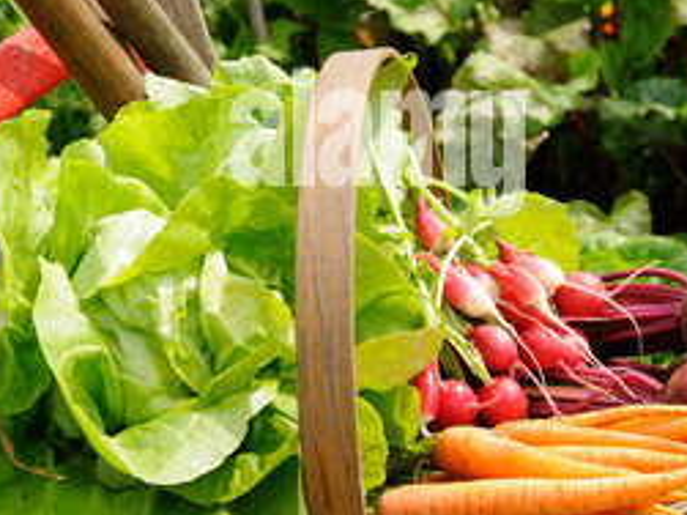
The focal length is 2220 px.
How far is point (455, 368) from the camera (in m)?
1.165
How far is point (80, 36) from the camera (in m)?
1.138
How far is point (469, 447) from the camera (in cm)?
107.9
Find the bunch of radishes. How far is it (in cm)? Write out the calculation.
Pixel: (518, 335)
Edge pixels: (420, 258), (650, 398)
Apparent size = √((650 - 420)² + (398 - 258)²) = 269 px
Physical size ≈ 14.3 cm
Depth = focal length × physical size / apparent size = 2220 × 14.3 / 269 = 118.0 cm
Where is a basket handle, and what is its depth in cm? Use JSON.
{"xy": [340, 371], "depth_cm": 95.1}
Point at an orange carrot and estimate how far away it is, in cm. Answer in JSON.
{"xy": [518, 502], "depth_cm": 101.8}
